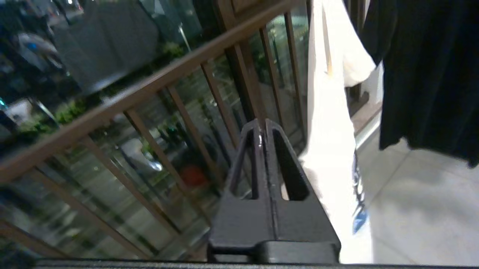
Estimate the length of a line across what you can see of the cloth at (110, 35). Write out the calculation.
Real size ≈ 23.3 cm
Opposite edges: (60, 57), (150, 18)
Size in the image = sqrt((150 - 60)^2 + (57 - 18)^2) = 98 px
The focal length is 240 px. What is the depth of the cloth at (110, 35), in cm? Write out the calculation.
Distance = focal length * real size / size in the image = 240 * 23.3 / 98 = 57.1 cm
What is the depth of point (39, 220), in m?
0.635
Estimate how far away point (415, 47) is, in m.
0.682
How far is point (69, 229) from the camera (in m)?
0.685
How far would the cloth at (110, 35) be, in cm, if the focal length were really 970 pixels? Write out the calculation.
Distance = focal length * real size / size in the image = 970 * 23.3 / 98 = 230.6 cm
